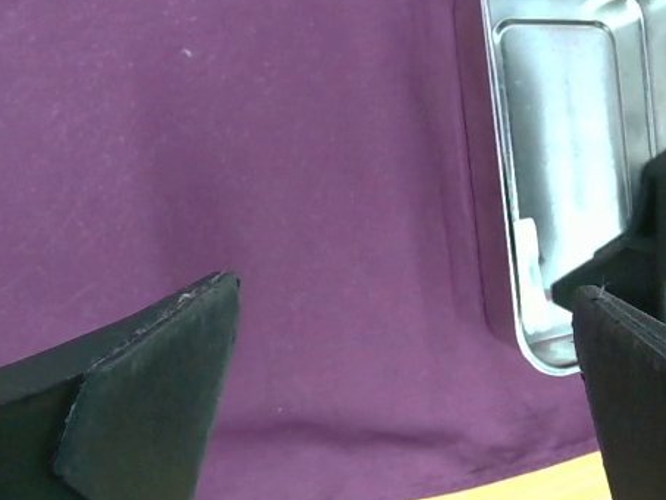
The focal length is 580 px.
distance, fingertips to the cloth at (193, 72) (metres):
0.191
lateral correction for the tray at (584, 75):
right
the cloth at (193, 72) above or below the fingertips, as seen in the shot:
above
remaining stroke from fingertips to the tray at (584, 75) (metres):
0.232
